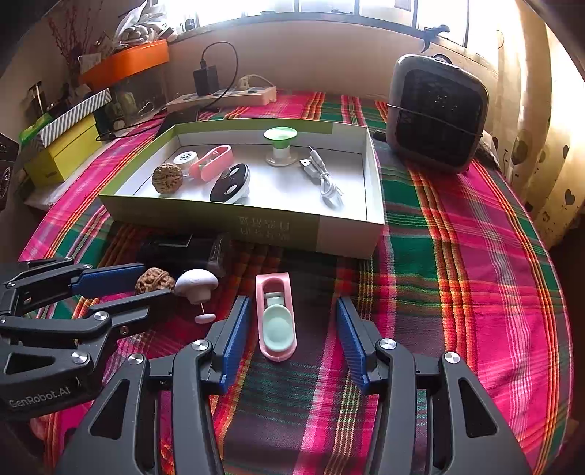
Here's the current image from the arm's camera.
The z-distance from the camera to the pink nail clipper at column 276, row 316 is 10 centimetres.
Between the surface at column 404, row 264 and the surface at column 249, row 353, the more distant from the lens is the surface at column 404, row 264.
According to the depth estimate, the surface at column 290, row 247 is 15 centimetres from the camera.
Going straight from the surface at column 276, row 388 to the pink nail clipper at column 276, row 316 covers 4 centimetres.
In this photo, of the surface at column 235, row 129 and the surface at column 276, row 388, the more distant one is the surface at column 235, row 129.
